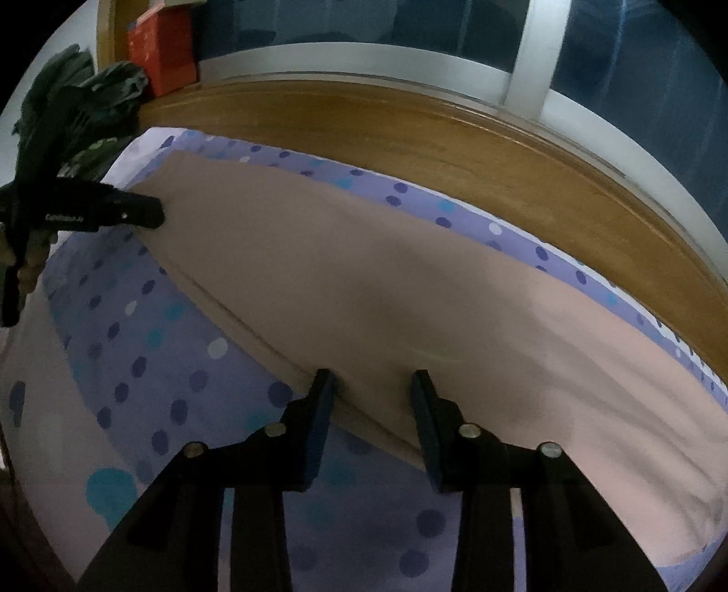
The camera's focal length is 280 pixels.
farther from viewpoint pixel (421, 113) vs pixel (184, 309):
pixel (421, 113)
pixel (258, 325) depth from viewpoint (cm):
13.2
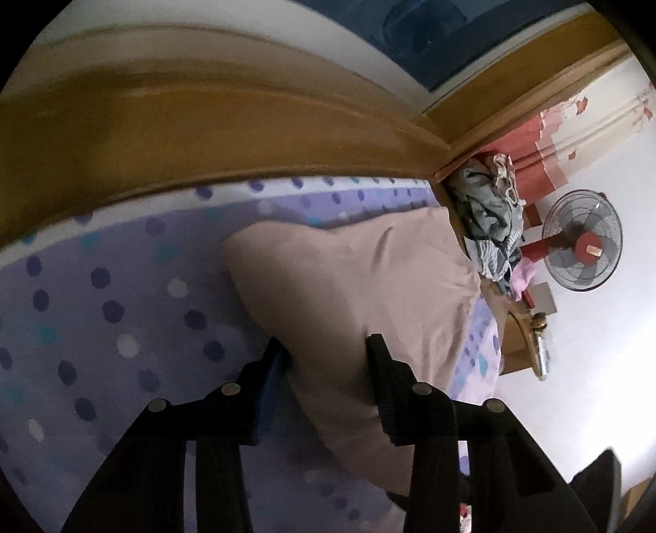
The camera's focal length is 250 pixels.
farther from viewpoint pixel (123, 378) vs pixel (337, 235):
pixel (337, 235)
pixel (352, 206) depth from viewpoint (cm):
25.7
